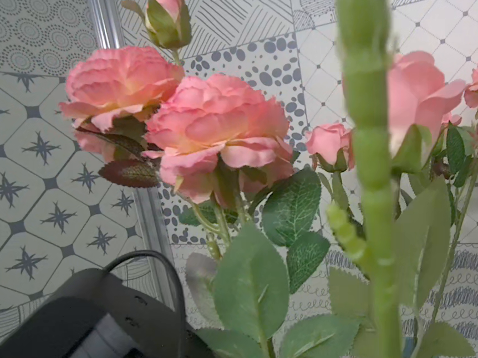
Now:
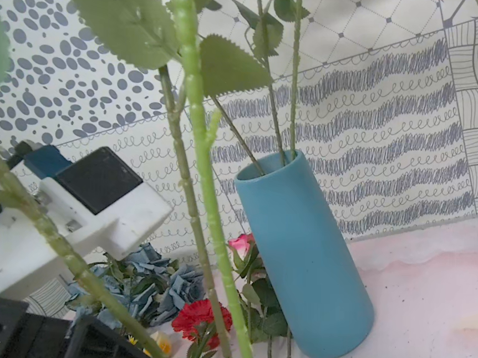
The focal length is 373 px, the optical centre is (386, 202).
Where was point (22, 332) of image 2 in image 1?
moved
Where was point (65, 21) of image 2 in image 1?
hidden
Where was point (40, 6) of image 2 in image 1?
hidden
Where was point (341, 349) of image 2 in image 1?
out of view
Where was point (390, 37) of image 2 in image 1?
out of view
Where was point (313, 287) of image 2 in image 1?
out of view
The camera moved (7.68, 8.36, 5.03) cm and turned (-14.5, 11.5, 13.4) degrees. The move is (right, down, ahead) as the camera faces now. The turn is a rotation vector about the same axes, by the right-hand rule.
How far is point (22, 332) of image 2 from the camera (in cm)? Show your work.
Same point in image 1: it moved, so can't triangulate
Estimated depth ≈ 13.7 cm
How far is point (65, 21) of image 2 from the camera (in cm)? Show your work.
Same point in image 1: hidden, so can't triangulate
Estimated depth ≈ 54.0 cm
